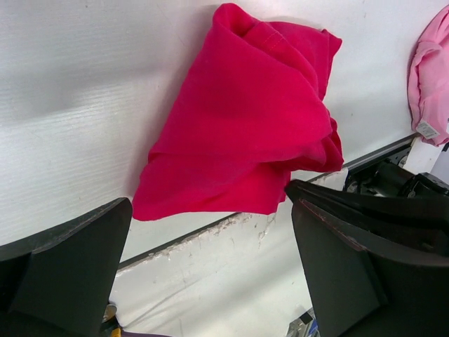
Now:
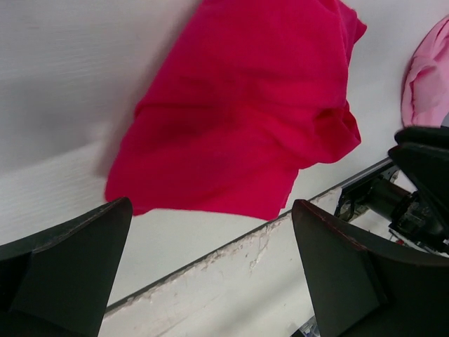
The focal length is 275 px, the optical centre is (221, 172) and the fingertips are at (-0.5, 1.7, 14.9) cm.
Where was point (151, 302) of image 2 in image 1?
[169, 259]
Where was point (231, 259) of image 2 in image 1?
[242, 227]
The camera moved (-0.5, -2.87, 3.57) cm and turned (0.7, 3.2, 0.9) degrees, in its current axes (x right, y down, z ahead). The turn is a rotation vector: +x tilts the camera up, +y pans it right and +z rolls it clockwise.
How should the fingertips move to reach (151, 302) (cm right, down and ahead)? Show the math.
In image 1: (169, 259)
Lens distortion: small
Corrected for the turn = (169, 259) rotated by (-0.7, -3.2, -0.9) degrees = (154, 265)
Disparity in y = 265 − 302 = -37 px
Pixels from centre = 265 − 172 = 93 px
Depth = (focal length × move down − pixels from centre × move ahead) / disparity = (275 × (-2.87) − 93 × 3.57) / (-37) = (-789.25 − 332.01) / (-37) = -1121.26 / (-37) = 30.3 cm
Right of the camera ≈ -7.9 cm
Down from the camera ≈ 14.4 cm
From the fingertips = (right, down, depth) − fingertips = (-7.9, 14.4, 30.3) − (-0.5, 1.7, 14.9) = (-7.4, 12.7, 15.4) cm
Would closing now pinch that exact spot? no
